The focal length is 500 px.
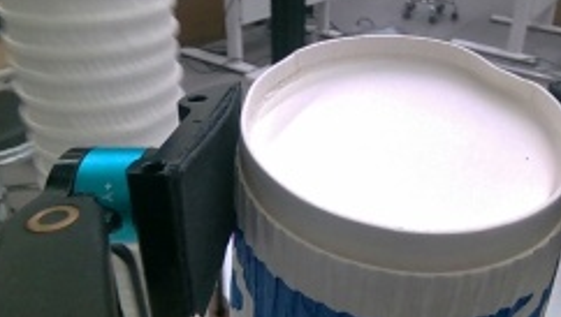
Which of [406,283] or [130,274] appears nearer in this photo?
[406,283]

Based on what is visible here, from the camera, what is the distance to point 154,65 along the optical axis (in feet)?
0.820

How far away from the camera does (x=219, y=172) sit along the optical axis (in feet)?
0.285

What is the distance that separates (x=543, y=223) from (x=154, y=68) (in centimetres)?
21.3

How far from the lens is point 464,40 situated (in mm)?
2837

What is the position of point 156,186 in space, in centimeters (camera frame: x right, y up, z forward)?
(-1.7, -0.4, 7.4)

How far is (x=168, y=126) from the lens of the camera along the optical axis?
272 millimetres

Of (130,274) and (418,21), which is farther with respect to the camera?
(418,21)

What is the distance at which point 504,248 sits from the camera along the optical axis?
0.068 metres

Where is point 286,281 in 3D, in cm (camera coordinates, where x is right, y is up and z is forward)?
(0.1, -1.8, 7.8)

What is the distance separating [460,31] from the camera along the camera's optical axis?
2.988m

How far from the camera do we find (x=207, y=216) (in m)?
0.084

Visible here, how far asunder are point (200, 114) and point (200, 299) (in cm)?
3.1

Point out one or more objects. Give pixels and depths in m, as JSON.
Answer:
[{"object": "cup", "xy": [402, 183], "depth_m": 0.079}]

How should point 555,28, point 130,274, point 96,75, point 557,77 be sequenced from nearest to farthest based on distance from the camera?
point 96,75, point 130,274, point 557,77, point 555,28

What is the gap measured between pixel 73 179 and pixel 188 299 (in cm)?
2.8

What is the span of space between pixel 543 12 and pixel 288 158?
11.293 ft

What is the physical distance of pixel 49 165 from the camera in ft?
0.874
